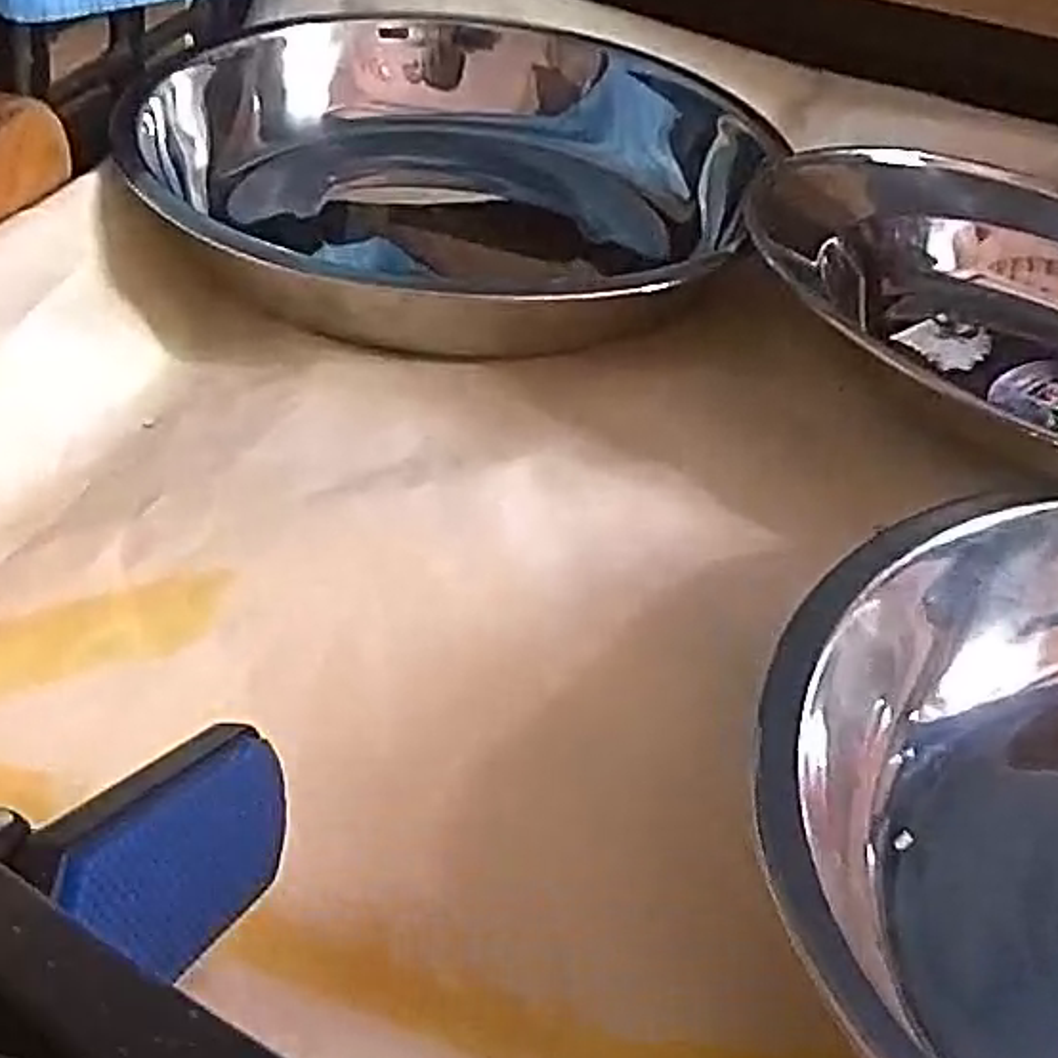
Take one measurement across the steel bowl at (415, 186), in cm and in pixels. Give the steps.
True span: about 14.5 cm
Edge pixels: (116, 156), (739, 215)
Span in pixels = sqrt((739 - 116)^2 + (215 - 156)^2) = 626 px
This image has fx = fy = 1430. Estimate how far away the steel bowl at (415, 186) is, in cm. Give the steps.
Distance from the camera = focal length * true span / span in pixels = 1430 * 14.5 / 626 = 33.1 cm
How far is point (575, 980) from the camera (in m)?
0.172
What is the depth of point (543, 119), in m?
0.364
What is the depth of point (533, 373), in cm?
29.4
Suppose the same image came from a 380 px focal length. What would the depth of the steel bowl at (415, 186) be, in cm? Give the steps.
Distance from the camera = focal length * true span / span in pixels = 380 * 14.5 / 626 = 8.8 cm
